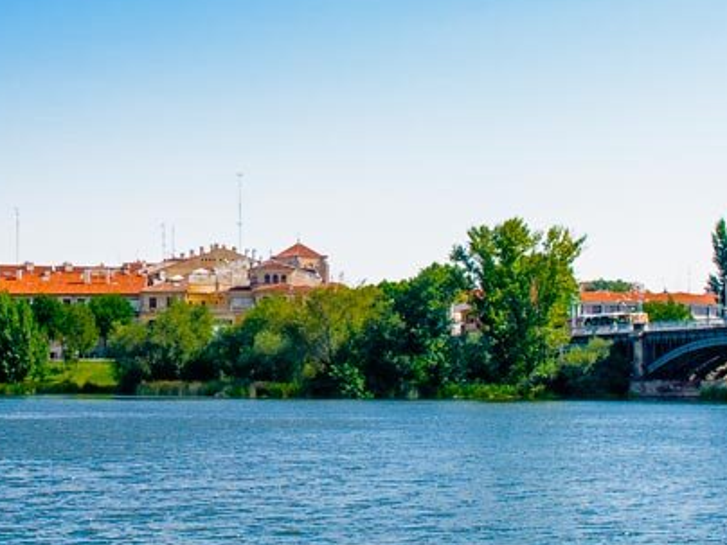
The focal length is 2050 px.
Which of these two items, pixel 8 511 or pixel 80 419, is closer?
pixel 8 511

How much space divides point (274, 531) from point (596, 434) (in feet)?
108

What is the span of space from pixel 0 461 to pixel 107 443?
8.78m

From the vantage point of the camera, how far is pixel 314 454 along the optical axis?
5453cm

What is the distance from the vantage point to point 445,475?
4721 centimetres

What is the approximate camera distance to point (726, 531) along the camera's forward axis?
36.2 metres

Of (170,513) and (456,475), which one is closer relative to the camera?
(170,513)

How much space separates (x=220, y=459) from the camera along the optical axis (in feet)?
171

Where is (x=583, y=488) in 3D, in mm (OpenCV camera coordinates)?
(4647, 4590, 44380)

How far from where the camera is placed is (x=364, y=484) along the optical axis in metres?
44.2

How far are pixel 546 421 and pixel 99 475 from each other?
106 ft

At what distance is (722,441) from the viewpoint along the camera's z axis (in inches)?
2456

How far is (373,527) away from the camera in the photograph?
35.6m

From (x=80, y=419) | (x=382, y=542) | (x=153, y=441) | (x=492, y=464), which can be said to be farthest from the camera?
(x=80, y=419)

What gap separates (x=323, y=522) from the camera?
119 ft

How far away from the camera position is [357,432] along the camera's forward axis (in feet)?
217

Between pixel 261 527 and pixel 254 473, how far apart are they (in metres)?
11.7

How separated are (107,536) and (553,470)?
718 inches

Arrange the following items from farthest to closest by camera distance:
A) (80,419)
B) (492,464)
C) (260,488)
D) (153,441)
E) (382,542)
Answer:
(80,419), (153,441), (492,464), (260,488), (382,542)

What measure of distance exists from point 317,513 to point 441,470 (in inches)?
448

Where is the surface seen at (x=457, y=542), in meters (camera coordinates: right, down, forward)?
(1.53, 4.42, 33.94)

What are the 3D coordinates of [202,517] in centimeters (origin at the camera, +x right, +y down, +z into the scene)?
(-289, 441, 3688)
